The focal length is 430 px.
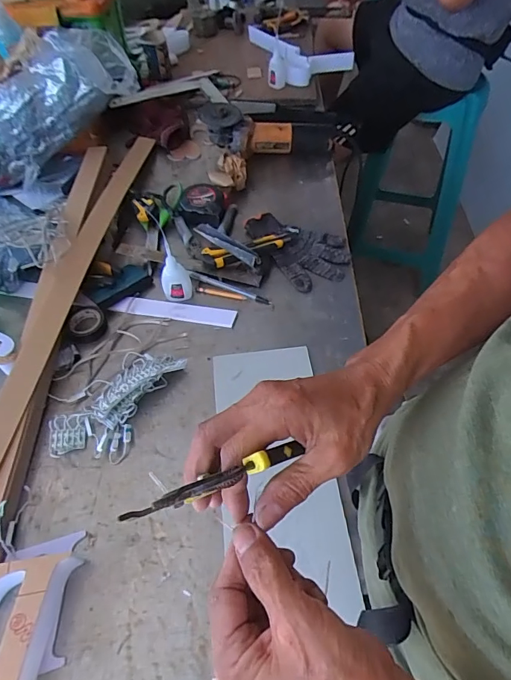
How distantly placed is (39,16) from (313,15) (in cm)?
78.0

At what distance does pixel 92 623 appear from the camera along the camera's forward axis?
44.2 centimetres

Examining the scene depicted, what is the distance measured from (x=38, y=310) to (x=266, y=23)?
1120 mm

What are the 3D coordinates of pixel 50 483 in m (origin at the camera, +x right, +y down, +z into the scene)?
(-0.252, 0.177, 0.531)

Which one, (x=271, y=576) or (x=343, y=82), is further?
(x=343, y=82)

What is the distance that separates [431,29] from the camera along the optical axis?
103.9 centimetres

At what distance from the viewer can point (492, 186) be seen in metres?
1.594

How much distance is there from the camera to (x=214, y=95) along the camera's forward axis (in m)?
1.055

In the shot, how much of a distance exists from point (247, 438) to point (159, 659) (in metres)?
0.308

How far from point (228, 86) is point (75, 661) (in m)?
1.157

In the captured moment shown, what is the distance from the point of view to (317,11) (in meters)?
1.314

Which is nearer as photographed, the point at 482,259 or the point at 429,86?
the point at 482,259

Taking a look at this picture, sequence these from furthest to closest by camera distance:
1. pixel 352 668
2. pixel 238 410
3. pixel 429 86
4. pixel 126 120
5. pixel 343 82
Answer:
pixel 343 82, pixel 429 86, pixel 126 120, pixel 238 410, pixel 352 668

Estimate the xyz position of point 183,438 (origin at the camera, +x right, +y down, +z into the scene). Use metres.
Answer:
(-0.093, 0.128, 0.558)

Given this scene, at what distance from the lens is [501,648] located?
0.230 metres

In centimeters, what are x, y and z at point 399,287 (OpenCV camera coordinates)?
(55.2, -20.2, 165.0)

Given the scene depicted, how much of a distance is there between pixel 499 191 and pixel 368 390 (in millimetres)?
1663

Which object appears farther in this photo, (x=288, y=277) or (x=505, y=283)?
(x=288, y=277)

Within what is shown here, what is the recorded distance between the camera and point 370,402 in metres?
0.286

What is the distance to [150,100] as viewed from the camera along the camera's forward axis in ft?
3.308

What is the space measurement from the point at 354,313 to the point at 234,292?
0.630 feet

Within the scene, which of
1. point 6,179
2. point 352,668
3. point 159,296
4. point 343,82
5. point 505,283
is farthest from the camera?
point 343,82

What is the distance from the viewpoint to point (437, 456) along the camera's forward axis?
0.949 ft
